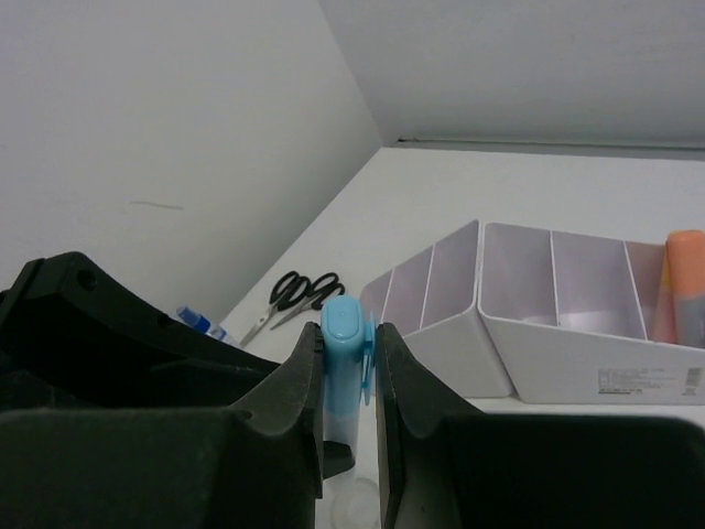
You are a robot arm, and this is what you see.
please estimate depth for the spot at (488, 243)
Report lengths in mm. Around 343 mm.
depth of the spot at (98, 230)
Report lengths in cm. 59.4 cm or so.
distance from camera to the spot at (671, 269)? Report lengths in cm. That's 29.7 cm.
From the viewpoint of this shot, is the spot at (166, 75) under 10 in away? no
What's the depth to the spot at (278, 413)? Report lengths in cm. Somewhere near 7.5 cm.
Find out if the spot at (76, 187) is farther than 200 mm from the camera yes
